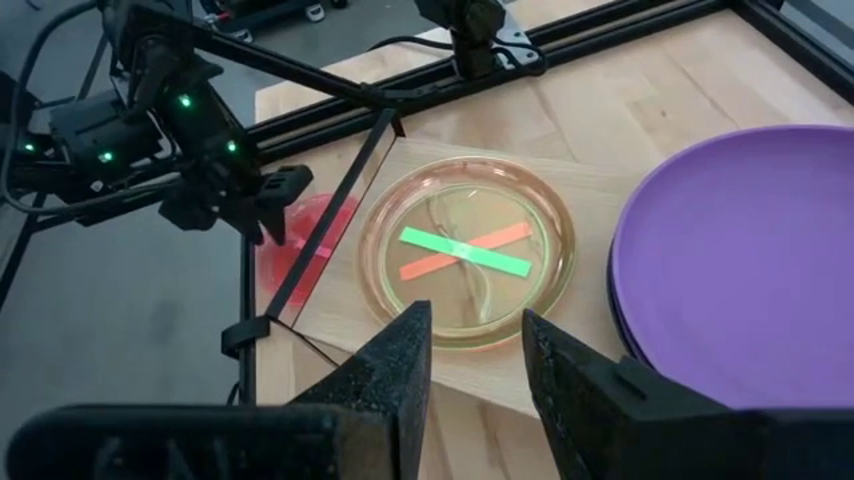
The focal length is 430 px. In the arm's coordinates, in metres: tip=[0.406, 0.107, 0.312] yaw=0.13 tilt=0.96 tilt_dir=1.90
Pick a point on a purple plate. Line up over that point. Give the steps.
Purple plate: at (734, 259)
Spot straight below the gripper: (540, 457)
Gap right in the image ≈ 0.126 m
Gap up in the image ≈ 0.077 m
Image right, in the arm's axes = (cos(yaw), sin(yaw)) = (cos(0.13), sin(0.13)) = (0.992, 0.130)
Image up, in the arm's axes = (-sin(yaw), cos(yaw)) = (-0.130, 0.992)
Move = gap right × image right + gap up × image up = 0.126 × (0.992, 0.130) + 0.077 × (-0.130, 0.992) = (0.115, 0.093) m
Target = tip + move = (0.406, 0.107) + (0.115, 0.093) = (0.521, 0.200) m
Distance to move = √(0.115² + 0.093²) = 0.148 m
Lined up before moving (within 0.02 m)? 0.148 ≥ 0.02, so no
